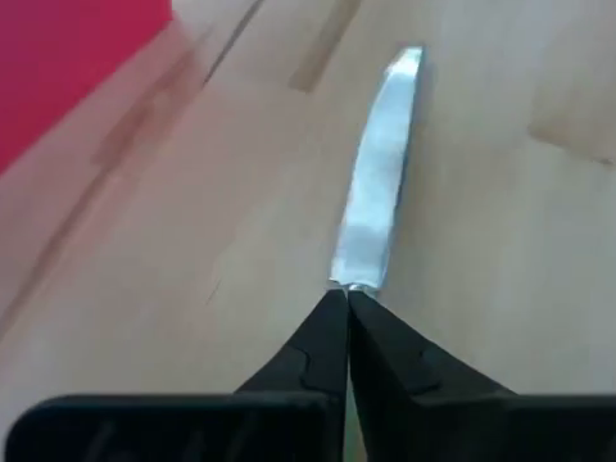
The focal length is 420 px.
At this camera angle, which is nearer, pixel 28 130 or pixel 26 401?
pixel 26 401

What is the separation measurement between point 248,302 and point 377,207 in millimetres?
55

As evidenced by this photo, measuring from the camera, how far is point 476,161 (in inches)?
6.34

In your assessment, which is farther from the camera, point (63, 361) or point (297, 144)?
point (297, 144)

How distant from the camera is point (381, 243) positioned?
141 millimetres

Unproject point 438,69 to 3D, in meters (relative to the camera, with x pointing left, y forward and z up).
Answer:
(-0.057, 0.182, 0.071)

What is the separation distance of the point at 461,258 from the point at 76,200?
139mm

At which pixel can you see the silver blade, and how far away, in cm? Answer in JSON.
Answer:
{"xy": [376, 180], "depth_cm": 15.1}

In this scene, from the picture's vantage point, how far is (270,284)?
139mm

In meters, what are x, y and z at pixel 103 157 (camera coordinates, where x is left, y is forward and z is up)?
(0.079, 0.160, 0.028)

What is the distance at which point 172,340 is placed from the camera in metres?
0.130

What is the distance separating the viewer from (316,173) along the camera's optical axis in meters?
0.158

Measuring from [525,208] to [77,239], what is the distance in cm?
16.1

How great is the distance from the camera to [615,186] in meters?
0.157

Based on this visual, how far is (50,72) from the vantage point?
0.499ft

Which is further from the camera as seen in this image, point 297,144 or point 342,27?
point 342,27

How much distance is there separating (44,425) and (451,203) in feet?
0.467

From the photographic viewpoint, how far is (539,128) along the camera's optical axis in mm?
169
